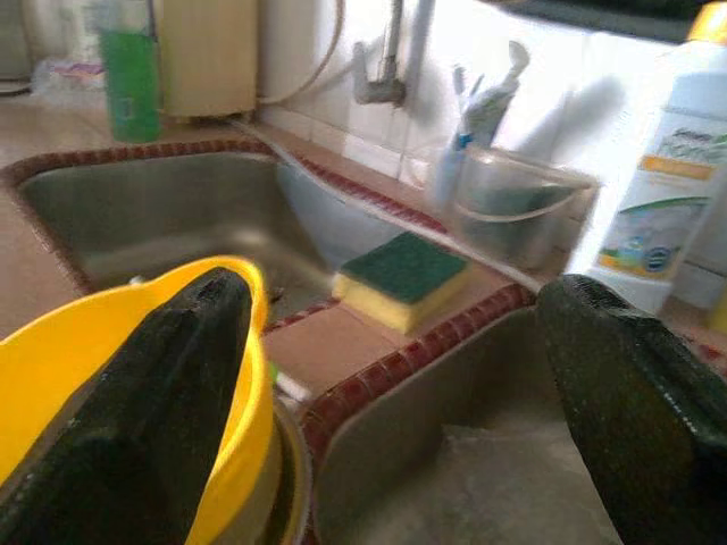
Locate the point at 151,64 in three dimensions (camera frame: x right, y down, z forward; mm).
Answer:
(-267, -258, 581)

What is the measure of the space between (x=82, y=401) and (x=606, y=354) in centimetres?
7.8

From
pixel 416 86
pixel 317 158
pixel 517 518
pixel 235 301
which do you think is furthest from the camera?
pixel 317 158

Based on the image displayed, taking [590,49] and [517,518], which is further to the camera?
[590,49]

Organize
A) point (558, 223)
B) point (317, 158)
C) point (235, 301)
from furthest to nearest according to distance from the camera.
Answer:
point (317, 158)
point (558, 223)
point (235, 301)

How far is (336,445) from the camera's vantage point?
0.254 metres

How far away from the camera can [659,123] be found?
1.014 ft

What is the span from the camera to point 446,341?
0.325 m

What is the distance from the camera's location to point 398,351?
0.299m

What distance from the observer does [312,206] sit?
617 millimetres

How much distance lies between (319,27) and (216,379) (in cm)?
67.1

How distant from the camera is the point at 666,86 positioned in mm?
303

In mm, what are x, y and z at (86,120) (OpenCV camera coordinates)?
(-399, -213, 664)

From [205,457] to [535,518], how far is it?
335mm

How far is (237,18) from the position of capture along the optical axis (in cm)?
67.1

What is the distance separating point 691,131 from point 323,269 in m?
0.440

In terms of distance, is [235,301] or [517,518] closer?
[235,301]

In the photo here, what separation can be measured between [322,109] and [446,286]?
44.5cm

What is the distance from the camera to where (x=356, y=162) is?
0.663m

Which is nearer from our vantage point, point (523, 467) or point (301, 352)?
point (301, 352)

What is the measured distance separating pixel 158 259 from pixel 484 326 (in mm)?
471

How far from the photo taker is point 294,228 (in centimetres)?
66.2

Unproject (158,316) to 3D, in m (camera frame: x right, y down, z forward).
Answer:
(-0.033, 0.008, 0.074)
